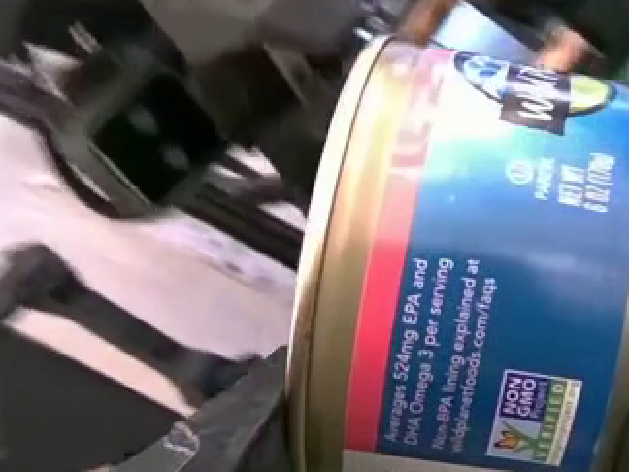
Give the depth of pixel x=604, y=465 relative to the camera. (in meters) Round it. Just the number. 0.08
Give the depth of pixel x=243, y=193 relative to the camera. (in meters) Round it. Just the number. 0.66
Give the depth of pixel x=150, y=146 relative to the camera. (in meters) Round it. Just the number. 0.24
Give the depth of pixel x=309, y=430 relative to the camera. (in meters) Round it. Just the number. 0.08
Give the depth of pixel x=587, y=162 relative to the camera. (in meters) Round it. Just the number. 0.08
